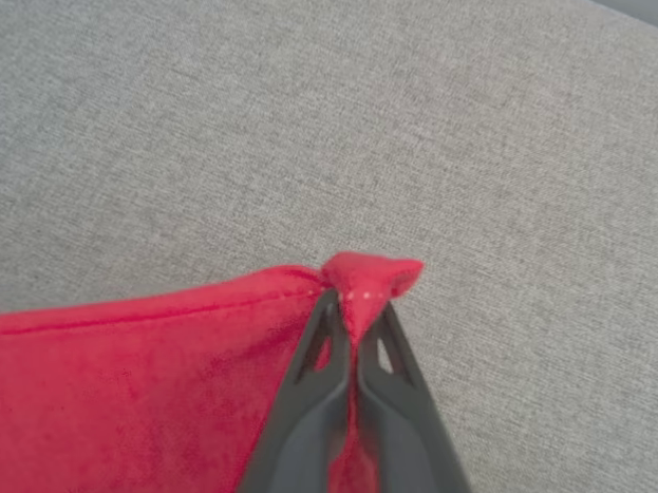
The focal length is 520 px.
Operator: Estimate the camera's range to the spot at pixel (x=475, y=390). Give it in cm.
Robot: 17.2 centimetres.
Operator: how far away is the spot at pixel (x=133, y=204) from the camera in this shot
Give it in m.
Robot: 0.180 metres.
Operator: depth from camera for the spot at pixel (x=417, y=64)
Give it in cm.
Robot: 20.9 centimetres.
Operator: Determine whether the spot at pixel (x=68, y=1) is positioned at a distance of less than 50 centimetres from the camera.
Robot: Yep.
